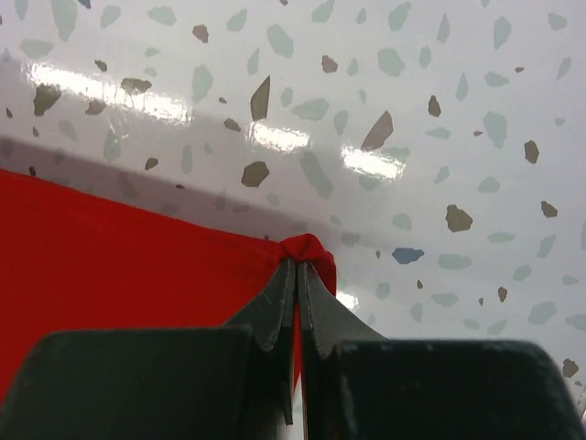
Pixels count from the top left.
depth of the spot at pixel (502, 95)
(A) 17.2 in
(B) 8.4 in
(B)
In this photo, does the spot at pixel (101, 138) lie less than 20 in from the point the shot was taken from?
(A) No
(B) Yes
(B)
Checking: how far is the spot at pixel (224, 214) from my camera right now?
(A) 19.6 in
(B) 41.8 in
(C) 4.3 in
(D) 9.2 in
(D)
What's the distance from my viewpoint to the spot at pixel (209, 163)?
(A) 42.2 in
(B) 91.5 in
(C) 19.5 in
(D) 9.0 in
(D)
Guess how far the spot at pixel (247, 110) is from the lens.
(A) 17.1 in
(B) 8.7 in
(B)
Length of the straight line joining the spot at pixel (347, 178) and the spot at pixel (101, 138)?
(A) 6.3 in
(B) 13.5 in
(A)
Say the depth of the spot at pixel (560, 147).
(A) 4.8 in
(B) 2.7 in
(C) 8.5 in
(D) 15.0 in
(C)
